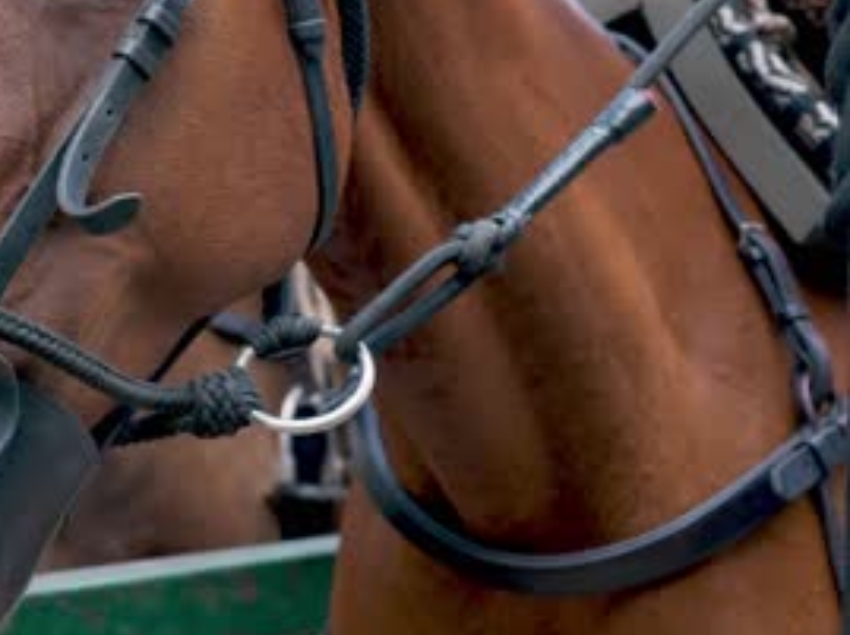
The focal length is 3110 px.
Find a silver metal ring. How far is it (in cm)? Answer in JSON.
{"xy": [330, 415], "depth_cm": 172.3}
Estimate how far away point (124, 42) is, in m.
1.61
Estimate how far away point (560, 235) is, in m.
1.92
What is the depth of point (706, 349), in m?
2.01
